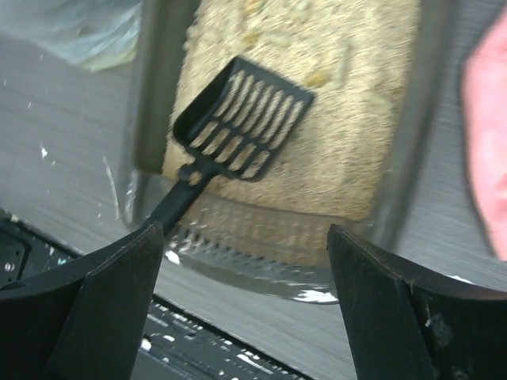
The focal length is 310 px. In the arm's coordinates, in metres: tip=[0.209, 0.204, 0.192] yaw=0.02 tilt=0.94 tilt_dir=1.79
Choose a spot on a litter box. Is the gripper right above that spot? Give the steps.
Litter box: at (286, 265)
Spot straight below the gripper: (282, 220)
Error right in the image ≈ 0.003 m
Error up in the image ≈ -0.036 m
Image right, in the arm's axes = (cos(yaw), sin(yaw)) = (cos(0.02), sin(0.02)) = (1.000, 0.020)
Image up, in the arm's axes = (-sin(yaw), cos(yaw)) = (-0.020, 1.000)
Move = error right × image right + error up × image up = 0.003 × (1.000, 0.020) + (-0.036) × (-0.020, 1.000) = (0.004, -0.036) m
Goal = tip + move = (0.209, 0.204) + (0.004, -0.036) = (0.213, 0.168) m
Length of the move = √(0.004² + (-0.036)²) = 0.036 m
Lined up (within 0.02 m)? 0.036 ≥ 0.02, so no
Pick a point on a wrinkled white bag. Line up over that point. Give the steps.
Wrinkled white bag: at (92, 33)
Spot straight below the gripper: (282, 220)
Error right in the image ≈ -0.198 m
Error up in the image ≈ 0.191 m
Image right, in the arm's axes = (cos(yaw), sin(yaw)) = (cos(0.02), sin(0.02)) = (1.000, 0.020)
Image up, in the arm's axes = (-sin(yaw), cos(yaw)) = (-0.020, 1.000)
Move = error right × image right + error up × image up = -0.198 × (1.000, 0.020) + 0.191 × (-0.020, 1.000) = (-0.202, 0.187) m
Goal = tip + move = (0.209, 0.204) + (-0.202, 0.187) = (0.007, 0.391) m
Length of the move = √((-0.202)² + 0.187²) = 0.275 m
Lined up to begin with (within 0.02 m)? 0.275 ≥ 0.02, so no
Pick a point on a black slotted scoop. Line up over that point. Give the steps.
Black slotted scoop: at (238, 123)
Spot straight below the gripper: (282, 220)
Error right in the image ≈ -0.052 m
Error up in the image ≈ 0.096 m
Image right, in the arm's axes = (cos(yaw), sin(yaw)) = (cos(0.02), sin(0.02)) = (1.000, 0.020)
Image up, in the arm's axes = (-sin(yaw), cos(yaw)) = (-0.020, 1.000)
Move = error right × image right + error up × image up = -0.052 × (1.000, 0.020) + 0.096 × (-0.020, 1.000) = (-0.054, 0.095) m
Goal = tip + move = (0.209, 0.204) + (-0.054, 0.095) = (0.155, 0.299) m
Length of the move = √((-0.054)² + 0.095²) = 0.109 m
Lined up to begin with (within 0.02 m)? 0.109 ≥ 0.02, so no
